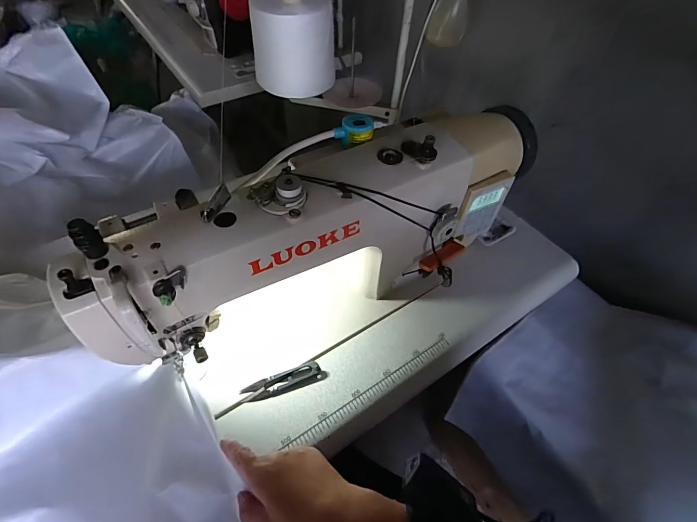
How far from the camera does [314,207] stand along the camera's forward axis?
36.2 cm

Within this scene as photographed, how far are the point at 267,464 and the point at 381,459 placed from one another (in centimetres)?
80.4

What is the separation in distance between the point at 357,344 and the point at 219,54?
1063 millimetres

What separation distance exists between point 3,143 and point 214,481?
2.880 ft

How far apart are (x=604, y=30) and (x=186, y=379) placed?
3.552 feet

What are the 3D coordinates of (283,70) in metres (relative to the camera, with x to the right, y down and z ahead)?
(-0.134, -0.391, 0.729)

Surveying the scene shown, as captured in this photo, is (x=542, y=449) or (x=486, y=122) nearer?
(x=486, y=122)

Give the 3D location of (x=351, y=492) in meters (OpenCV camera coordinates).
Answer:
(0.003, 0.212, 0.325)

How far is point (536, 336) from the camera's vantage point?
0.744m

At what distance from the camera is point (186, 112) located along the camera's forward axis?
1.389m

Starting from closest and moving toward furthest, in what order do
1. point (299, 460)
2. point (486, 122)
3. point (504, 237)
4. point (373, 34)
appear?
1. point (299, 460)
2. point (486, 122)
3. point (504, 237)
4. point (373, 34)

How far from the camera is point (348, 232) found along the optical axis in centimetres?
39.1

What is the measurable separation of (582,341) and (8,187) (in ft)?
4.247

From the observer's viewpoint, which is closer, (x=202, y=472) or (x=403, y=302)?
(x=202, y=472)

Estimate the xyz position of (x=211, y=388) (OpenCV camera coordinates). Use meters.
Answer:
(-0.175, 0.163, 0.454)

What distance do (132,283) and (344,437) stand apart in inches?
12.96

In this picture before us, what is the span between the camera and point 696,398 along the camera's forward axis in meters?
0.684

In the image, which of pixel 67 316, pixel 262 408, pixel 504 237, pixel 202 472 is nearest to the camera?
pixel 67 316

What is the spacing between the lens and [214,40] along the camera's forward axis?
109.8 cm

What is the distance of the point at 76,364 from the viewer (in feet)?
1.347

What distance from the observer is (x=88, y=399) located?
16.58 inches

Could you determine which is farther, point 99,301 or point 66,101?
point 66,101

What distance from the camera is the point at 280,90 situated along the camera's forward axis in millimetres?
767
